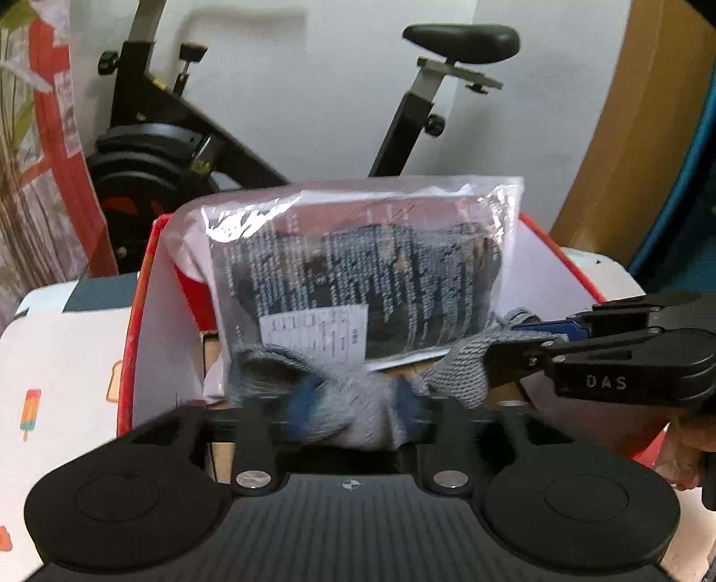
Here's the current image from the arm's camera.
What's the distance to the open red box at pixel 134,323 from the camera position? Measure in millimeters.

132 mm.

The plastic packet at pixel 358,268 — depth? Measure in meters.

0.214 m.

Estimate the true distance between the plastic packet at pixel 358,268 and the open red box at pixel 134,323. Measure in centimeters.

13.8 cm.

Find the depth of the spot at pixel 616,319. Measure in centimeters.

16.2 cm.

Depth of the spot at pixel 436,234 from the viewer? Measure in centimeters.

23.3 cm.

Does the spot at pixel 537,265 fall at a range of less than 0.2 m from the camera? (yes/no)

No.

